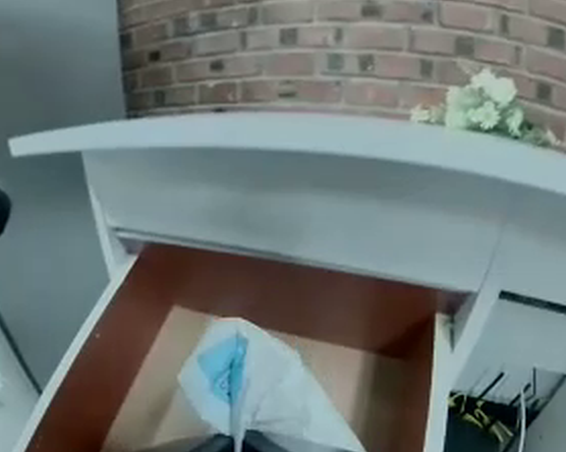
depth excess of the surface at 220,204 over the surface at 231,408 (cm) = 11.6
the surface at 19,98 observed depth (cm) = 46.3
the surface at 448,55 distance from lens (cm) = 57.6
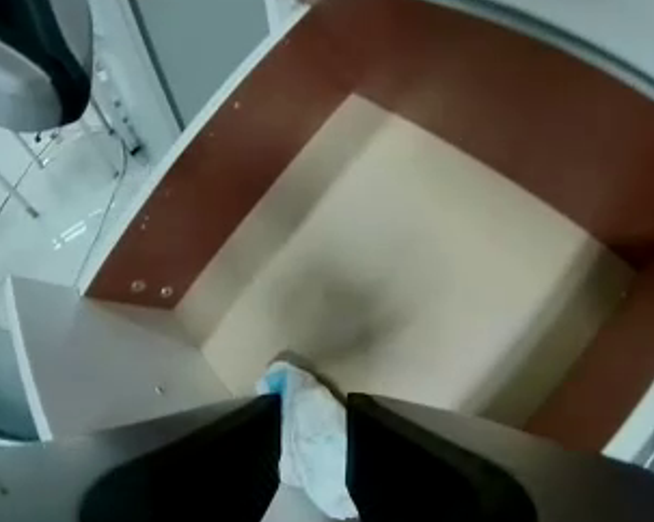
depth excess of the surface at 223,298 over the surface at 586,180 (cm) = 13.7
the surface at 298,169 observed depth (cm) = 28.7
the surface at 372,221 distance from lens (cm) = 25.3
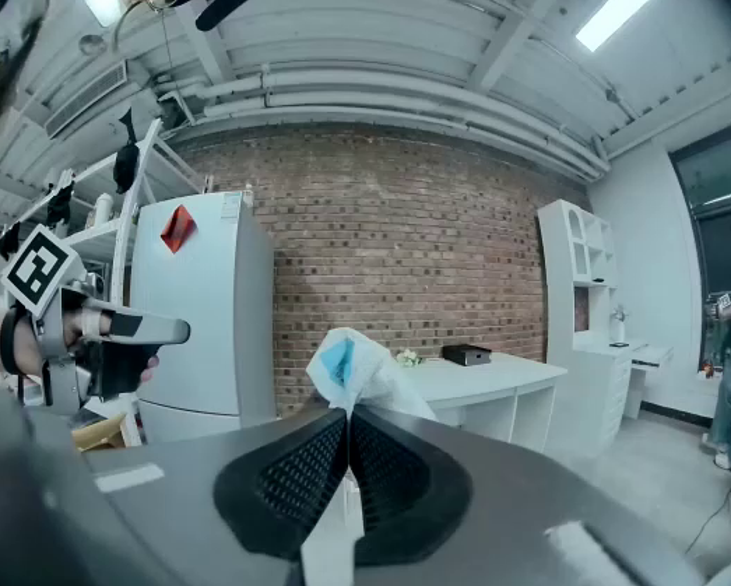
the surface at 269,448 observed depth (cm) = 5.8
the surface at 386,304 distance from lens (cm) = 134.3
